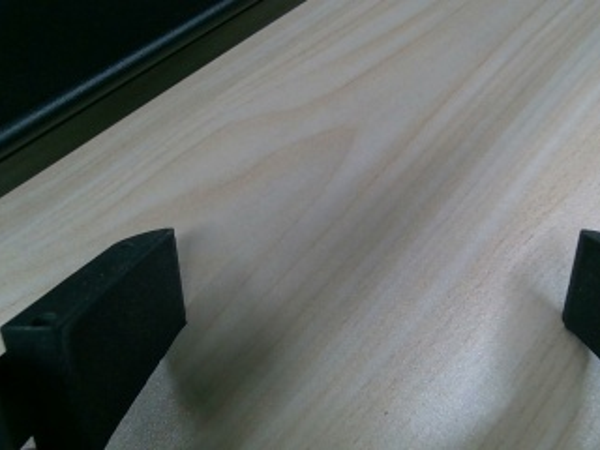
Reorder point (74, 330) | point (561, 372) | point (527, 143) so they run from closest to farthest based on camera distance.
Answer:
1. point (74, 330)
2. point (561, 372)
3. point (527, 143)

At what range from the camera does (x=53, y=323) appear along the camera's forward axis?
0.209 feet

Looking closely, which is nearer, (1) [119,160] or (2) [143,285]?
(2) [143,285]

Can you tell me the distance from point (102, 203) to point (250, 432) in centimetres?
9.8

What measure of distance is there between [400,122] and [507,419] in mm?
108

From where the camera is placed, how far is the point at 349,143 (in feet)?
0.512

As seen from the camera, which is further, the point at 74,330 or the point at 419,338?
the point at 419,338

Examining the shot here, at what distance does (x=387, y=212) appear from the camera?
14.1cm

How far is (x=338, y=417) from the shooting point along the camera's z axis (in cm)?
11.4

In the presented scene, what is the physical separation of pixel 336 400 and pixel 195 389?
0.132ft

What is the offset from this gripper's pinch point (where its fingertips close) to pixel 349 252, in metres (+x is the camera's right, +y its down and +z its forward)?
(-0.003, 0.003, 0.025)

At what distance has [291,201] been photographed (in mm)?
148

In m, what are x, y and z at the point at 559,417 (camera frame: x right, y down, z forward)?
(0.073, 0.054, 0.108)

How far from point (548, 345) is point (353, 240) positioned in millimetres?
65

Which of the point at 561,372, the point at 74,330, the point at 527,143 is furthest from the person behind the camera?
the point at 527,143

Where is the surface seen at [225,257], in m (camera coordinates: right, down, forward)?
(-0.025, 0.011, 0.141)

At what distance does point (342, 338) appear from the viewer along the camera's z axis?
0.408ft

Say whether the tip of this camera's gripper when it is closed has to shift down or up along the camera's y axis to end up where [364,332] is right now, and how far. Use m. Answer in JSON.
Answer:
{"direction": "down", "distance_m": 0.027}

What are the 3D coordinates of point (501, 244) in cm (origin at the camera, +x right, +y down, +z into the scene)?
(6.8, 0.7, 13.1)

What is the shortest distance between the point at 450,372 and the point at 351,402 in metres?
0.031

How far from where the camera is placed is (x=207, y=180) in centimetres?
15.6

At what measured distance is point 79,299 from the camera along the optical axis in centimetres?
7.0

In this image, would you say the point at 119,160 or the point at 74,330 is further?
the point at 119,160

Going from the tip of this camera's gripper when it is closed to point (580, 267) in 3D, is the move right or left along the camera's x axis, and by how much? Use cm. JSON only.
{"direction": "right", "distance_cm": 4.2}

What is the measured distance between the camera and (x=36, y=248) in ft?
0.495

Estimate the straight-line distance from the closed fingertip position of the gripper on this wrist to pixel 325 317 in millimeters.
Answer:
30
